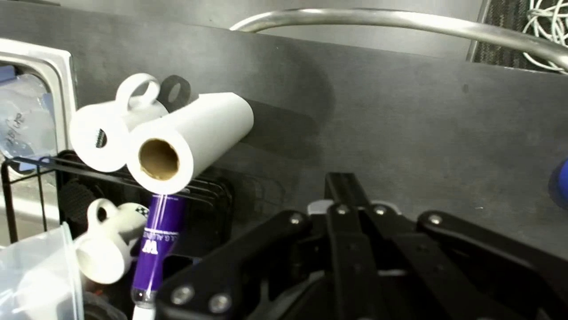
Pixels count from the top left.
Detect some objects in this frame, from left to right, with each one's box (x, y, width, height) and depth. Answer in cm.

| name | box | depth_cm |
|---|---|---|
| metal sink | [0, 38, 76, 209] | 50.8 |
| black wire dish rack | [0, 150, 234, 166] | 49.1 |
| white paper towel roll | [69, 73, 99, 99] | 40.5 |
| white mug | [75, 198, 73, 86] | 43.1 |
| white paper towel roll | [126, 92, 128, 102] | 30.3 |
| purple bottle | [131, 195, 54, 115] | 43.6 |
| metal rail | [230, 8, 338, 62] | 46.1 |

